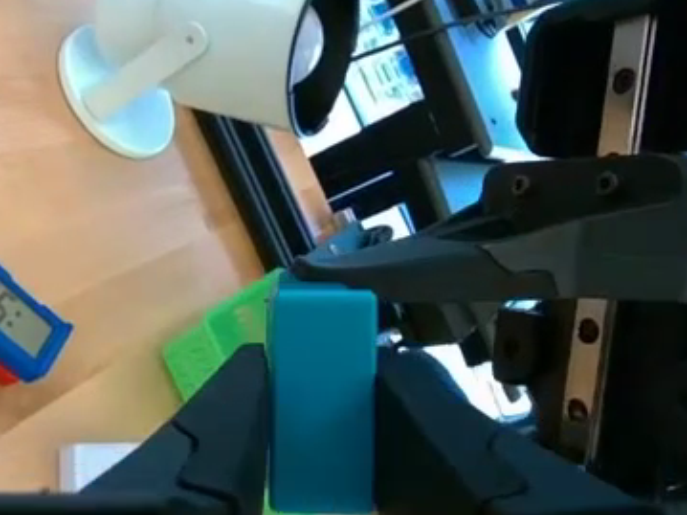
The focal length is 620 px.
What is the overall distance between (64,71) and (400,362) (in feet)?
1.274

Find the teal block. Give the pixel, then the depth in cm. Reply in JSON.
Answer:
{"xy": [320, 399], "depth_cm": 9.3}

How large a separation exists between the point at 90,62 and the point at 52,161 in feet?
0.290

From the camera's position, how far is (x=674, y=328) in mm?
154

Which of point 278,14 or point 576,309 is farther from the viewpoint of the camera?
point 278,14

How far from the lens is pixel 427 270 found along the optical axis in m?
0.125

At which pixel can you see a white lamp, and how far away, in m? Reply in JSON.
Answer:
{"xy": [213, 37], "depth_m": 0.357}

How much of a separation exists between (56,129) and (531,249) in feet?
1.149

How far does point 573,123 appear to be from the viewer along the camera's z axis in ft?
0.600

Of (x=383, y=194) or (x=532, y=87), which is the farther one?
(x=383, y=194)

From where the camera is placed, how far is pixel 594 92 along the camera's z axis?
0.599 ft

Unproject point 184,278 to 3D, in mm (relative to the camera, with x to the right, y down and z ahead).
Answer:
(-119, 16, 451)

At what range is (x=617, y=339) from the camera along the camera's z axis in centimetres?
16.3

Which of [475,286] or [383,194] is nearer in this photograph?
[475,286]

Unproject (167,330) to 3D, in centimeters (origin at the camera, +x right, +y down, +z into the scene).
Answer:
(-12.2, 5.0, 41.7)

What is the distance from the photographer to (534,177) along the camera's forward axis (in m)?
0.163

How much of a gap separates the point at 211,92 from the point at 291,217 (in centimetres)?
21.2

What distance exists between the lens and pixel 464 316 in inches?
18.74

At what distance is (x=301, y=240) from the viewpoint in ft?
1.918
